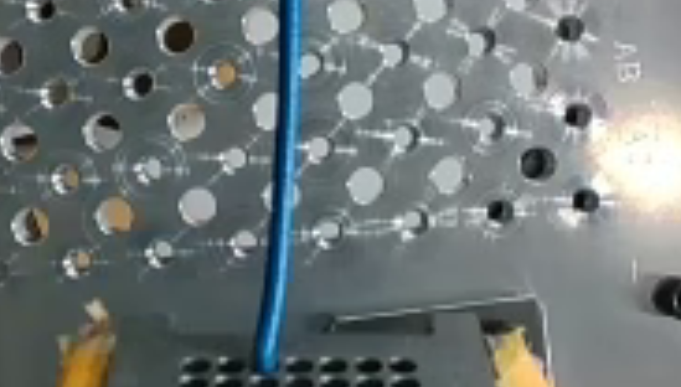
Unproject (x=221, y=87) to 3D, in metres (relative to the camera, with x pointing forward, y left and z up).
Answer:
(0.260, 0.028, 0.025)

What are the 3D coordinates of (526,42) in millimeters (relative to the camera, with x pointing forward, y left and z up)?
(262, -43, 35)

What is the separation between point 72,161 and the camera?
25.9 centimetres

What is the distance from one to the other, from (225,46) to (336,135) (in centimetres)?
3.3

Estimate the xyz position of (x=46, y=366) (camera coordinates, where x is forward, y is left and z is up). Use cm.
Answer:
(26.2, 7.0, -4.1)

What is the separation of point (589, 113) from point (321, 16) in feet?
0.22

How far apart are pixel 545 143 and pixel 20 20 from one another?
125 mm

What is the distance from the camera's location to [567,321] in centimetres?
26.7

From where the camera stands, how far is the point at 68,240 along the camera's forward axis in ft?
0.85

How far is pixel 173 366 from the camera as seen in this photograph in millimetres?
118

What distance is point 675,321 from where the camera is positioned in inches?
10.55

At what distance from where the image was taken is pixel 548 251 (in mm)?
265

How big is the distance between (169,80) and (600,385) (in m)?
0.12

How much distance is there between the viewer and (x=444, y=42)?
0.857 ft

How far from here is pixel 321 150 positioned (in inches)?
10.29

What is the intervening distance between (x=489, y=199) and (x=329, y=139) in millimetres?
40

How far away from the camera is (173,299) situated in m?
0.26

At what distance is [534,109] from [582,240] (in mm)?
33
